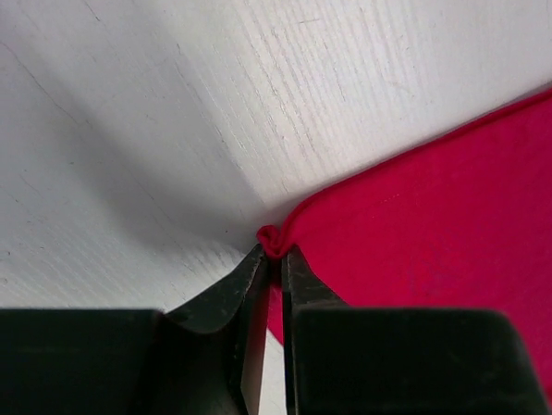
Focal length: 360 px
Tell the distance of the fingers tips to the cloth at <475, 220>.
104 millimetres, roughly.
